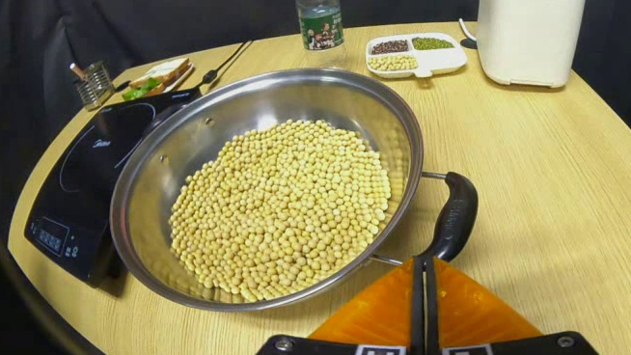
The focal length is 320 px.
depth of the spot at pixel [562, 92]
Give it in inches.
12.3
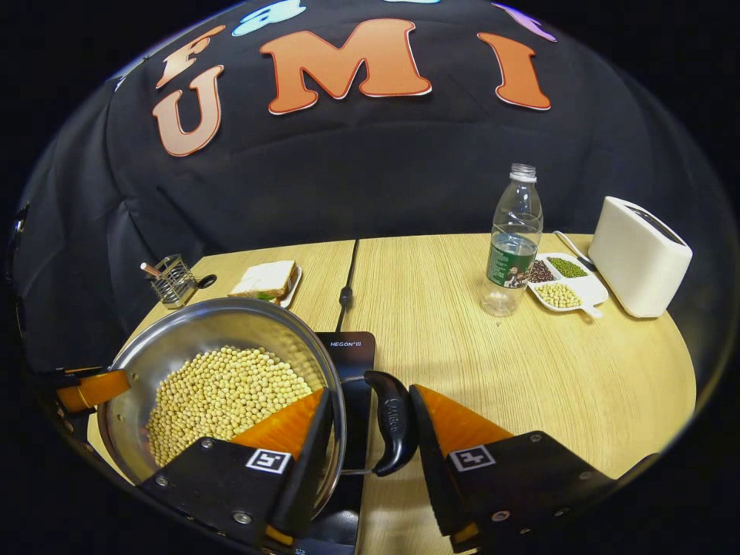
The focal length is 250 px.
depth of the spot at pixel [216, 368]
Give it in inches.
8.4
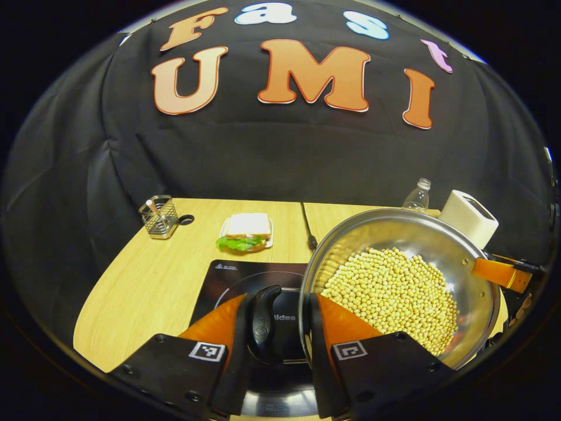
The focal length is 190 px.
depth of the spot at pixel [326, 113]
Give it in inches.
22.3
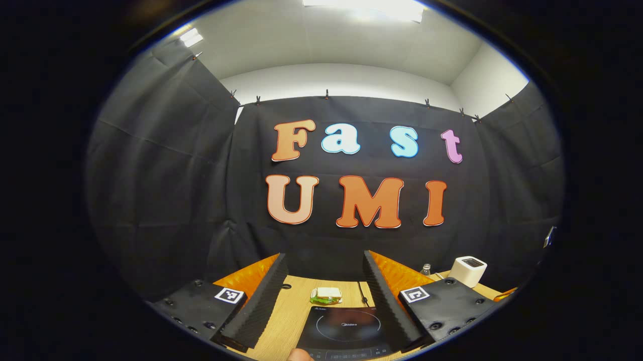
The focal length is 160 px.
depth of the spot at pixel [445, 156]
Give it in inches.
35.0
